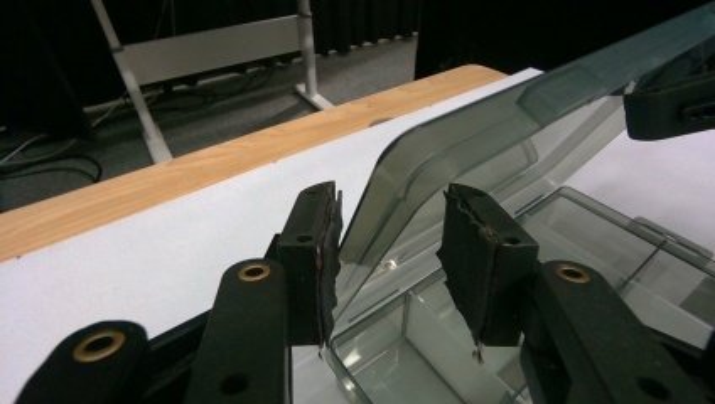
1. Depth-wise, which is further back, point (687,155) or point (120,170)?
point (120,170)
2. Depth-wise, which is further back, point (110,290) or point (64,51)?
point (64,51)
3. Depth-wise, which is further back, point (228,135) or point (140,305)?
point (228,135)
